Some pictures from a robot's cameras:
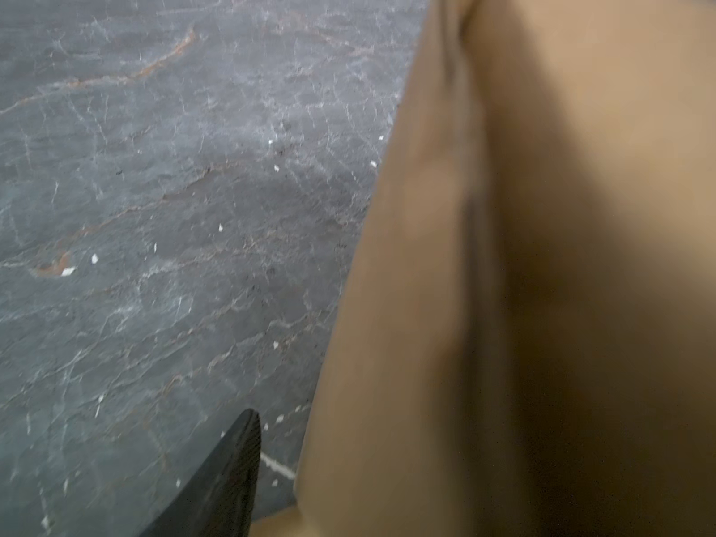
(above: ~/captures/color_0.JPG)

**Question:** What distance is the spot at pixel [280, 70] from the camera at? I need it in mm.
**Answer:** Around 250 millimeters.

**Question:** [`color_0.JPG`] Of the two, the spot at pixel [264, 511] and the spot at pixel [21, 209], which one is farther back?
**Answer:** The spot at pixel [21, 209] is the farther one.

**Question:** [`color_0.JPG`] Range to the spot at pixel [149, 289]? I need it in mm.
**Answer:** Somewhere near 165 millimeters.

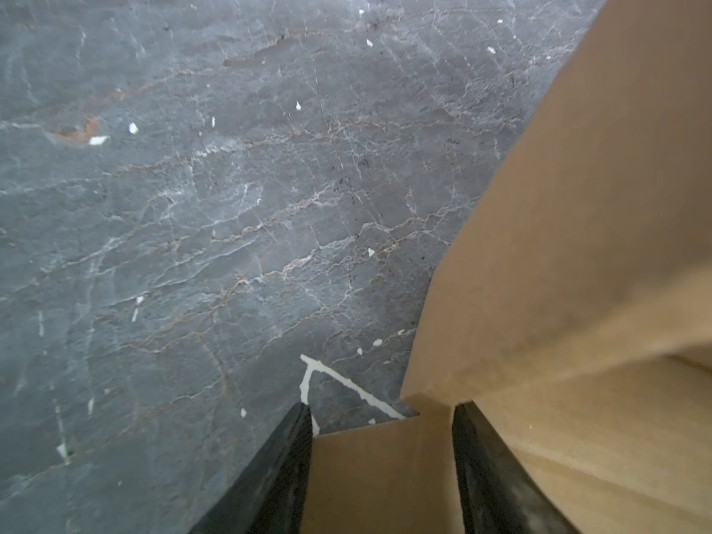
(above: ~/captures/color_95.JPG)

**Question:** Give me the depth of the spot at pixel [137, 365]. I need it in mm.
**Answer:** About 112 millimeters from the camera.

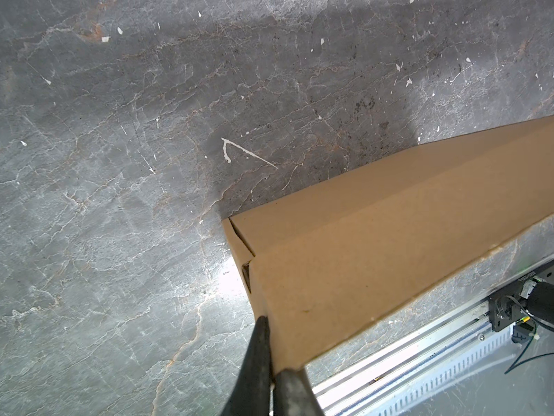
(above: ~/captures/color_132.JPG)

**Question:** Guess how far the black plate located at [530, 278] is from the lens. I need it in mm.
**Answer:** It's roughly 454 millimeters from the lens.

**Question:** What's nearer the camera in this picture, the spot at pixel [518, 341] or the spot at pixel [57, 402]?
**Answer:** I'd say the spot at pixel [57, 402].

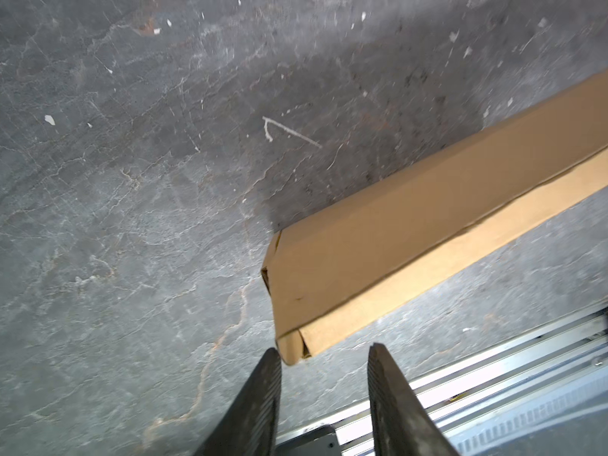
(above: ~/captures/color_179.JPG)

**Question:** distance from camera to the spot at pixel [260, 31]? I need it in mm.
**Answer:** I'd estimate 267 millimeters.

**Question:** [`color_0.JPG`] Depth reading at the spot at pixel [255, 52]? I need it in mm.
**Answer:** The camera is 254 millimeters from the spot at pixel [255, 52].

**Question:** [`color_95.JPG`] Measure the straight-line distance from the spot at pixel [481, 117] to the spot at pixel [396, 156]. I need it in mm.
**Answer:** I'd say 53 millimeters.

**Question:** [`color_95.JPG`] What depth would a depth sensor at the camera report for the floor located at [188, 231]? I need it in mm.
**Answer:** Depth: 127 millimeters.

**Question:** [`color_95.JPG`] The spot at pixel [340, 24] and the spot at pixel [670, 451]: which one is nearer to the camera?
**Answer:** Should be the spot at pixel [670, 451].

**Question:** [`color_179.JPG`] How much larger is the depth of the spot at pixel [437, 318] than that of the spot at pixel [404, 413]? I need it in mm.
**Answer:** Estimated 258 millimeters.

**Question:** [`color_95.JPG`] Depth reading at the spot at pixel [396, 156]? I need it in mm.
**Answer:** About 141 millimeters from the camera.

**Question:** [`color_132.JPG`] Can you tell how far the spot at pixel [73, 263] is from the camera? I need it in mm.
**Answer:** Roughly 222 millimeters.

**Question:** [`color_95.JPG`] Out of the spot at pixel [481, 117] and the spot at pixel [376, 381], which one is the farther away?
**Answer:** That would be the spot at pixel [481, 117].

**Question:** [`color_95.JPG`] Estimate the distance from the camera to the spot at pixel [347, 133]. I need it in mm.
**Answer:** The depth is 144 millimeters.

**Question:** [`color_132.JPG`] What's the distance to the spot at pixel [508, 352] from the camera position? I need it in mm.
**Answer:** Depth: 487 millimeters.

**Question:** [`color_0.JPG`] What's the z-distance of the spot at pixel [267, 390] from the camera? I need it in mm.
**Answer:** Roughly 157 millimeters.

